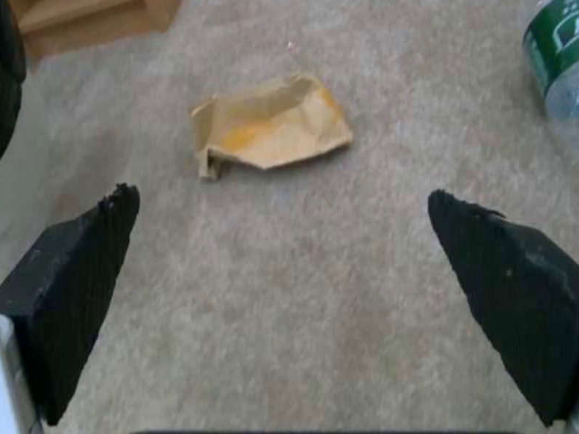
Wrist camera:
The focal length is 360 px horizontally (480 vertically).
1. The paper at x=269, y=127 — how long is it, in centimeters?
16.2 cm or so.
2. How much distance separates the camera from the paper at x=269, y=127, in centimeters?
I'd say 37.7 cm.
